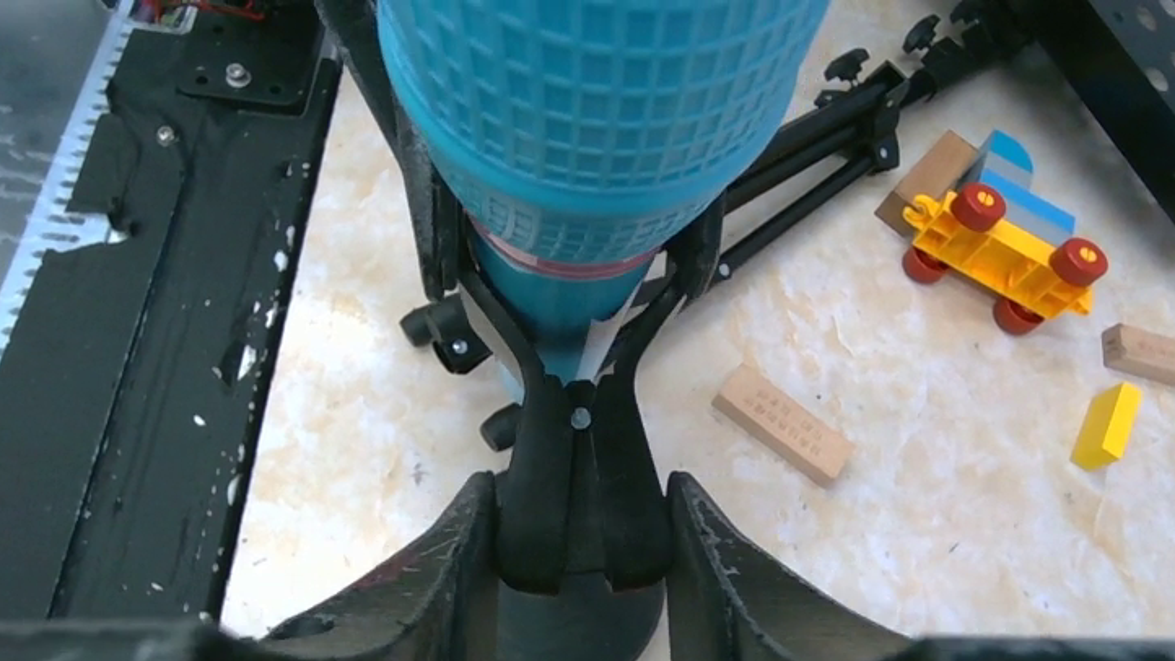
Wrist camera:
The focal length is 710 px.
The estimated length of the wooden block near (755, 406) is 7.5 centimeters.
The real-world width of the wooden block near (755, 406) is close to 2.9 centimeters.
